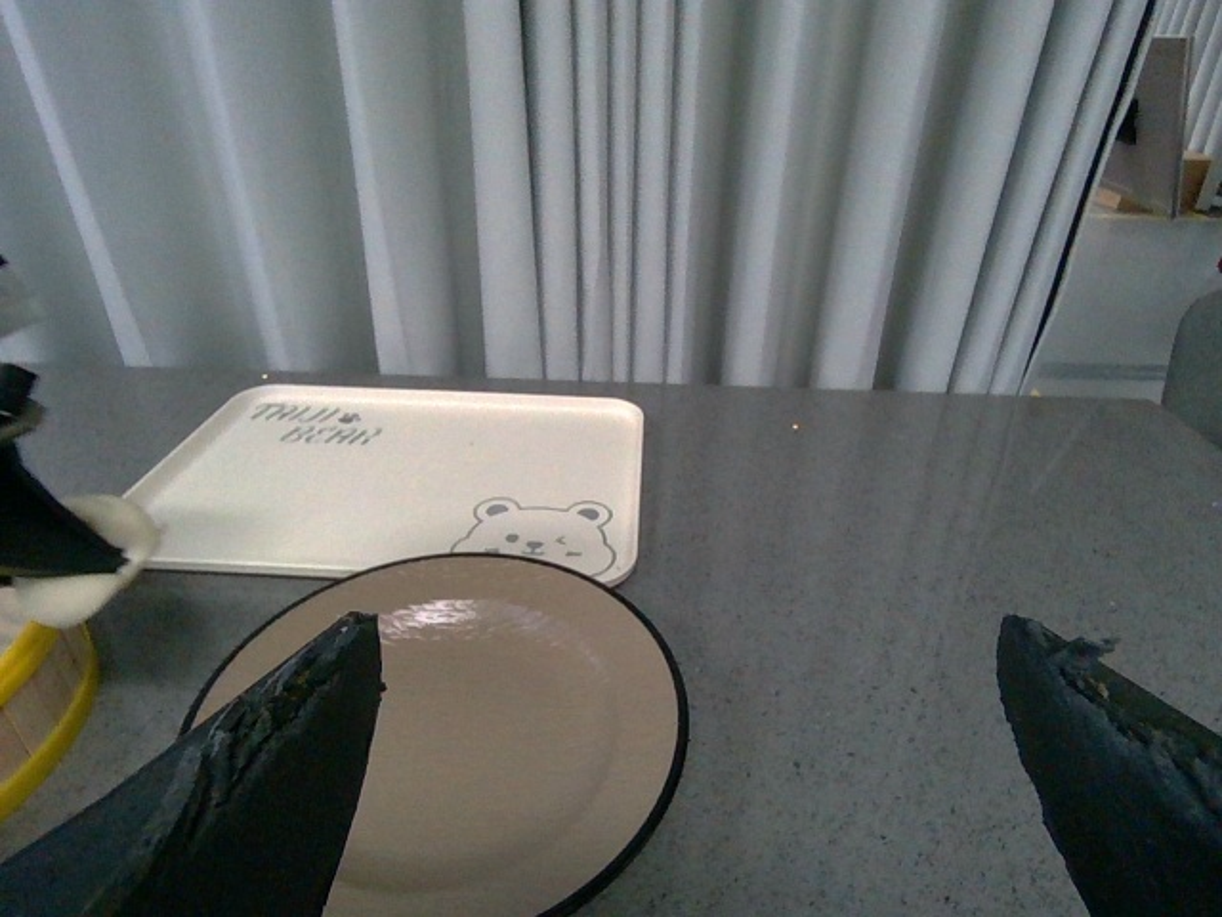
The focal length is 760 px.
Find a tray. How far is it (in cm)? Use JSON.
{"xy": [302, 478], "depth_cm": 58.8}
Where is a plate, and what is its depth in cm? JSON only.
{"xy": [527, 749], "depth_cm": 35.9}
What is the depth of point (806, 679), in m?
0.414
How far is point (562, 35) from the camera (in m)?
0.587
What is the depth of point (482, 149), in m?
0.641
